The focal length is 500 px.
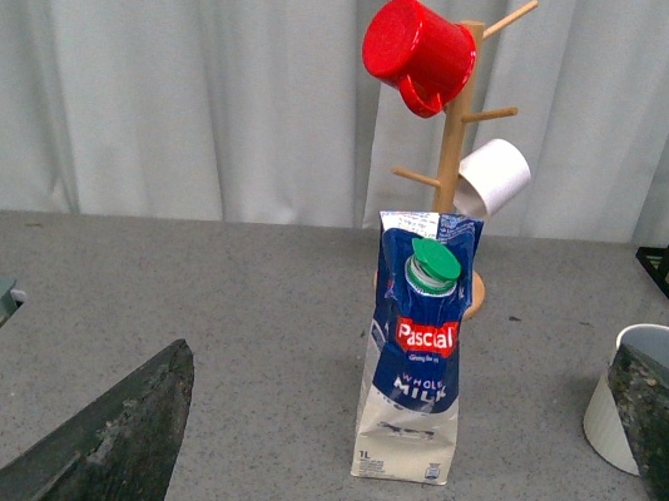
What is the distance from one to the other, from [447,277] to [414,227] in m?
0.046

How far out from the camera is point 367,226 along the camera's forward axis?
711 millimetres

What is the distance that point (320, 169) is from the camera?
0.672 metres

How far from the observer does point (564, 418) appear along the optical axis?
1.431 feet

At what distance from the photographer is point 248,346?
1.653 feet

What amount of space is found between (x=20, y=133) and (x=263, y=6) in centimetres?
36.9

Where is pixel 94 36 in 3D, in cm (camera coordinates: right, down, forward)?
(-28.3, -25.2, 60.6)

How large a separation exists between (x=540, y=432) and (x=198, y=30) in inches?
22.25

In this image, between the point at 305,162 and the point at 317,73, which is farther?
the point at 305,162

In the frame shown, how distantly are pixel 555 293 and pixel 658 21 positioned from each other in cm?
32.8

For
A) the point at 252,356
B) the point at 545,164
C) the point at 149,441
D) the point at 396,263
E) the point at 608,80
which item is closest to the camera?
the point at 149,441

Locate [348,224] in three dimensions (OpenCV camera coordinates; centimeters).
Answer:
(2.1, -3.6, 71.4)

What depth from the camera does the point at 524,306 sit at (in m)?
0.575

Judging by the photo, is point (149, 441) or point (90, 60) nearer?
point (149, 441)

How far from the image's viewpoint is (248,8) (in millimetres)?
582

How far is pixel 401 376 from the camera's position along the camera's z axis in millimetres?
294

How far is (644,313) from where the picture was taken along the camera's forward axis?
1.871 ft

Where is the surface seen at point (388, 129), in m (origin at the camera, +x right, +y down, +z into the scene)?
(0.068, -0.149, 0.621)

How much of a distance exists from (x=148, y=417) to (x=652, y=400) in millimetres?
86

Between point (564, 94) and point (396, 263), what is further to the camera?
point (564, 94)

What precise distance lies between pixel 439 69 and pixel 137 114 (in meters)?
0.415

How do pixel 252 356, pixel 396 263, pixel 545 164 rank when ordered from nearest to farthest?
1. pixel 396 263
2. pixel 252 356
3. pixel 545 164

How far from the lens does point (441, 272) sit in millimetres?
281
